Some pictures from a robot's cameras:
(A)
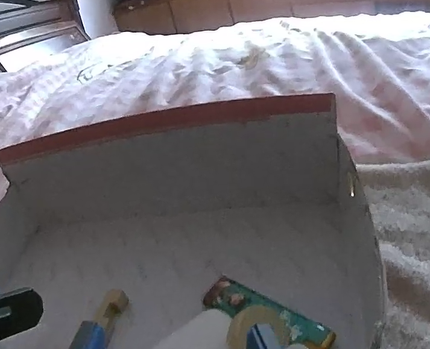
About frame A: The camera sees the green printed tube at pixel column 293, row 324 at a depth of 17.9 cm.
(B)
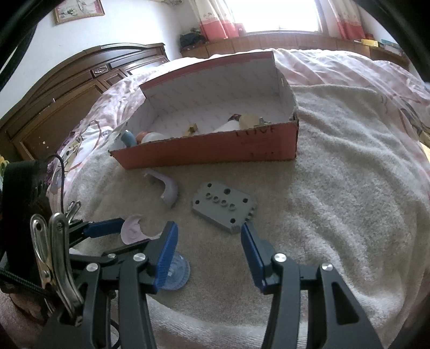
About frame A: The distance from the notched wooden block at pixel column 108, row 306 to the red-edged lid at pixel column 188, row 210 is 10.4 cm.
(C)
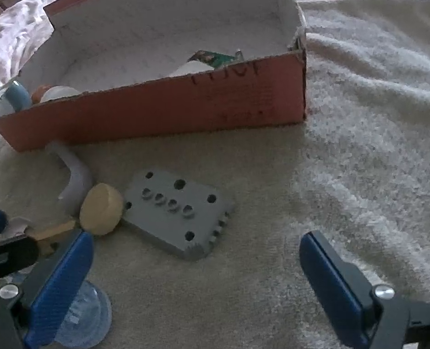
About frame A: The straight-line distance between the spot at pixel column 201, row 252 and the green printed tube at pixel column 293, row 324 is 9.3 cm.
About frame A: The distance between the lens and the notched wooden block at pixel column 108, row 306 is 21.6 cm.
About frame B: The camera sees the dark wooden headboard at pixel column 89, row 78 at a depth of 79.7 cm.
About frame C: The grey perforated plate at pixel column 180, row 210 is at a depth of 15.0 cm.
